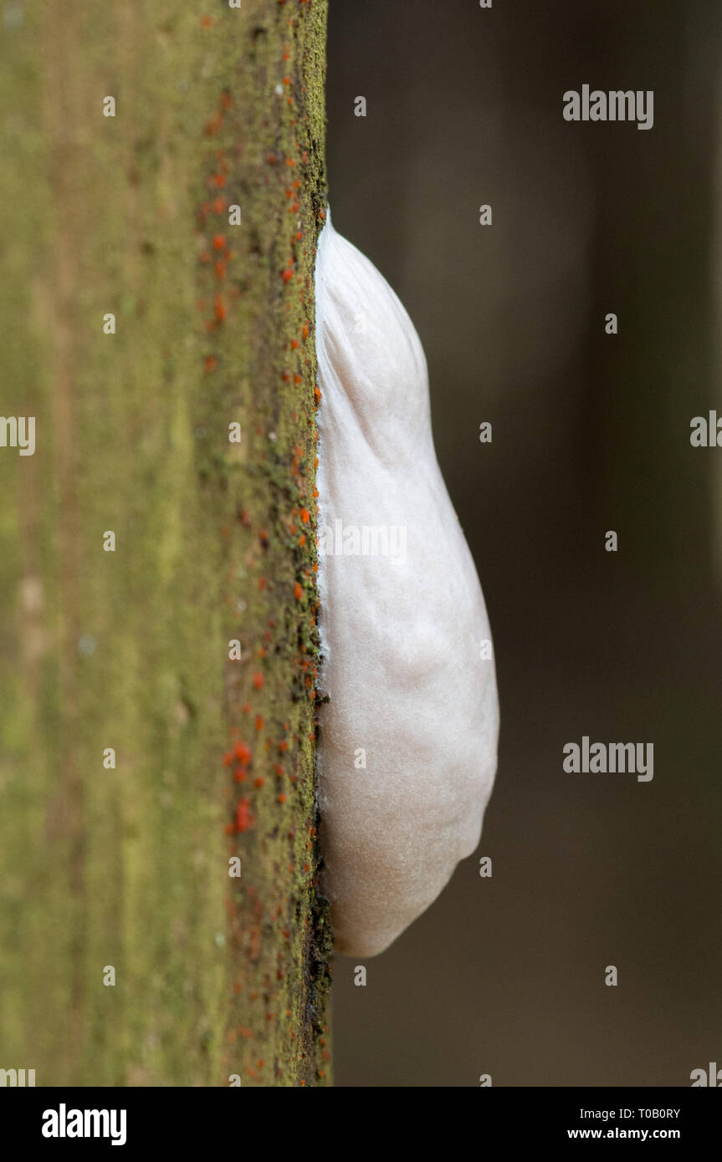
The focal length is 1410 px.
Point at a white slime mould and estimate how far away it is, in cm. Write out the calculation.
Position in the image: (391, 620)
Opposite edges: (327, 220), (408, 923)
Apparent size = sqrt((408 - 327)^2 + (923 - 220)^2) = 708 px
Actual size ≈ 6.7 cm
Depth = focal length * actual size / apparent size = 1410 * 6.7 / 708 = 13.3 cm
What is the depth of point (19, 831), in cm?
8.6
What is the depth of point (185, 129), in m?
0.095
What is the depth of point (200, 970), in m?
0.099
